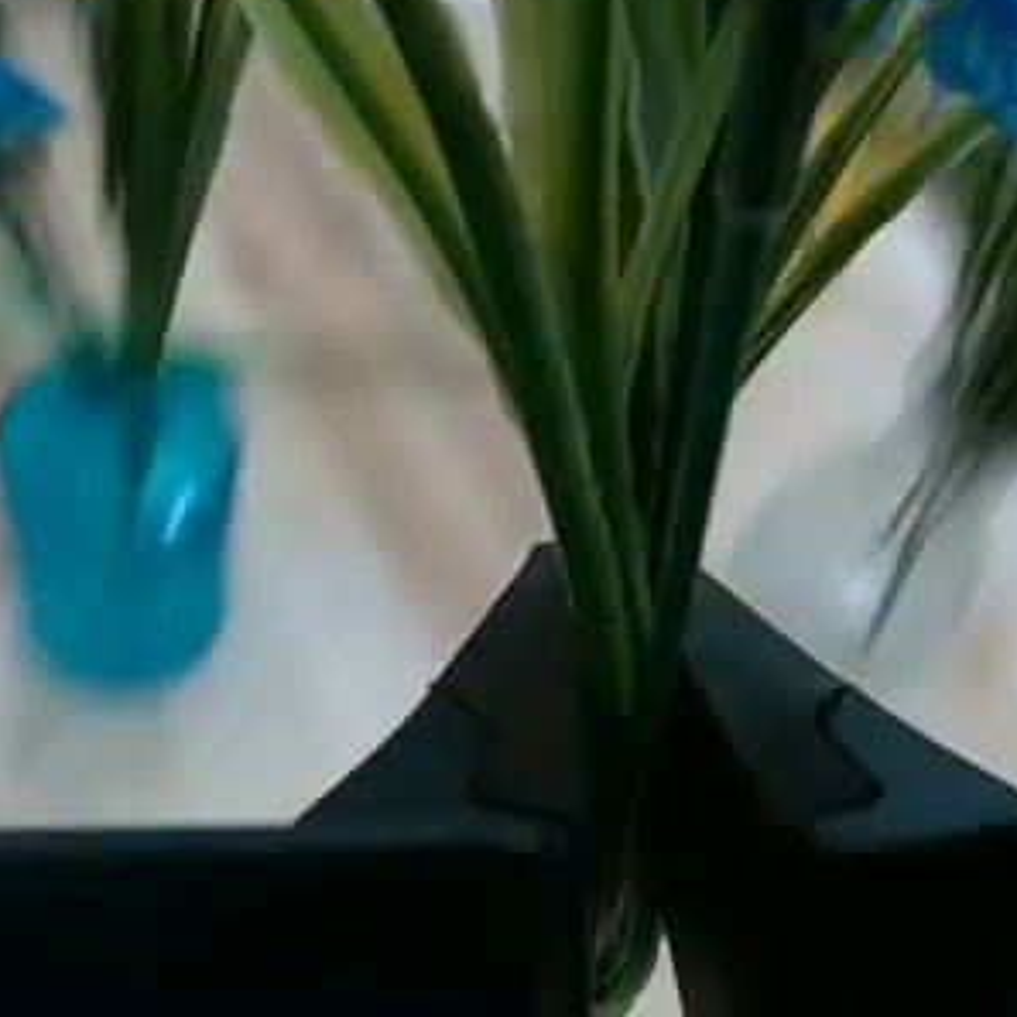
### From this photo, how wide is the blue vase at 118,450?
Approx. 5.5 cm

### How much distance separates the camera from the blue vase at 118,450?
Approx. 27.6 cm

